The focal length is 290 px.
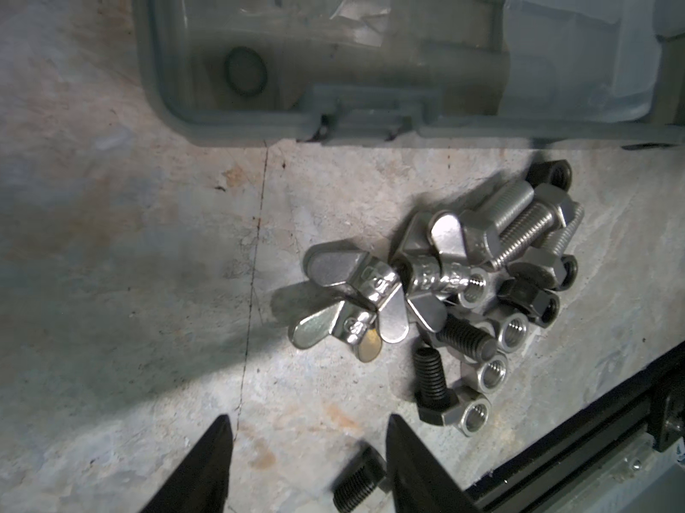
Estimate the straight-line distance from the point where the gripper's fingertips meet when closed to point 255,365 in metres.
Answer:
0.04

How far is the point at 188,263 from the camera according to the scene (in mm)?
105

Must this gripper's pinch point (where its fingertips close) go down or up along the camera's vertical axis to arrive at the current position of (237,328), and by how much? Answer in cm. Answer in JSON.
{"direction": "up", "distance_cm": 2.4}

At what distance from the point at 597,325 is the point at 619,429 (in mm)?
120

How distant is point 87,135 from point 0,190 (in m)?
0.03

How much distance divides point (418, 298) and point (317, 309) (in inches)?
1.95

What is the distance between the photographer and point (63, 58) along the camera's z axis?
0.263 feet

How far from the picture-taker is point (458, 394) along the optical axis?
0.601 ft

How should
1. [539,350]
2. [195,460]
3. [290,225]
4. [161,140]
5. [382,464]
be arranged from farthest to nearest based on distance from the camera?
[539,350] > [382,464] > [290,225] > [161,140] > [195,460]

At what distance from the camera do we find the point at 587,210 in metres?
0.21

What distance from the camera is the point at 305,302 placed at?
130mm

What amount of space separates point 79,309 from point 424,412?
0.16m

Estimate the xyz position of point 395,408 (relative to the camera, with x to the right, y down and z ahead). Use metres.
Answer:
(0.029, 0.081, 0.167)

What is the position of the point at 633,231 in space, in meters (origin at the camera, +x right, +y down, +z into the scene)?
(0.212, -0.017, 0.240)

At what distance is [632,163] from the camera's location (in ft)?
0.73

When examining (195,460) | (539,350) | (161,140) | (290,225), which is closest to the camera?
(195,460)

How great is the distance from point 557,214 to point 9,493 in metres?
0.26

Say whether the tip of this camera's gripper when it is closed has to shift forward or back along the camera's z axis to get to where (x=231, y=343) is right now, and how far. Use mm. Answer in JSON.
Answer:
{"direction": "forward", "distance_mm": 26}

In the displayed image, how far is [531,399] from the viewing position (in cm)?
22.3

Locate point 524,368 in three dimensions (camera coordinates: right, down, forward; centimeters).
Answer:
(12.3, 7.2, 21.3)

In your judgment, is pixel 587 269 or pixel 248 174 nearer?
pixel 248 174

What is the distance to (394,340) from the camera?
14.2 centimetres

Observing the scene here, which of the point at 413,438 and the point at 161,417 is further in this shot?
the point at 161,417

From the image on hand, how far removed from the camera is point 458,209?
0.533ft

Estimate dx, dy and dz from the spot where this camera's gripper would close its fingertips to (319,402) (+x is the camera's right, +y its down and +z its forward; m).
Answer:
(-0.001, 0.016, 0.050)

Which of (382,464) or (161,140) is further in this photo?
(382,464)

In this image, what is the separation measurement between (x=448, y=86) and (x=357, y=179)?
0.06 m
